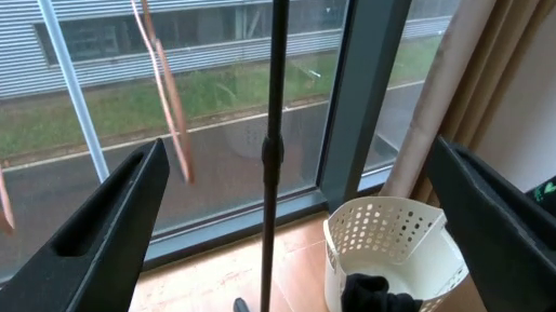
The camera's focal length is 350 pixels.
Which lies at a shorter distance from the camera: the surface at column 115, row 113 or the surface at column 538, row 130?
the surface at column 115, row 113
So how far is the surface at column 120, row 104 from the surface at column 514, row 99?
roughly 123.2 centimeters
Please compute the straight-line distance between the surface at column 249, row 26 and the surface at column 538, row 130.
roughly 97.8 centimeters
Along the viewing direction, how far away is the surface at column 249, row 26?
roughly 96.0 centimeters
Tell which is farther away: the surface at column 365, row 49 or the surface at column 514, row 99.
the surface at column 514, row 99
